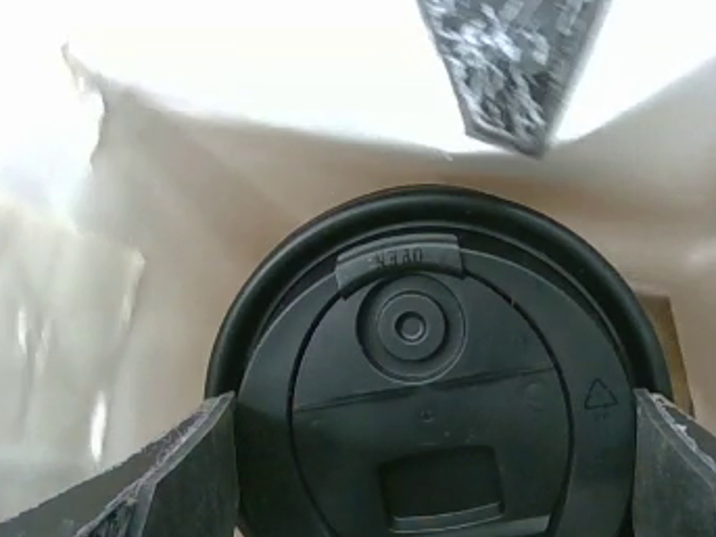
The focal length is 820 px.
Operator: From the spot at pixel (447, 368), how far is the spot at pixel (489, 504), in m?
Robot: Approximately 0.025 metres
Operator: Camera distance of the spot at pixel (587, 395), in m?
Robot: Approximately 0.142 metres
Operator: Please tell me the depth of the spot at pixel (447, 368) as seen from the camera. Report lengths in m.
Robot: Approximately 0.146 metres
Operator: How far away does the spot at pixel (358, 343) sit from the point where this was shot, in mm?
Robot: Approximately 147 millimetres
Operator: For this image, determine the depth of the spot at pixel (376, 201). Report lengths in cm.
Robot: Approximately 14.9 centimetres
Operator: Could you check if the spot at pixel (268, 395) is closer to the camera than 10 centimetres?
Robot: No
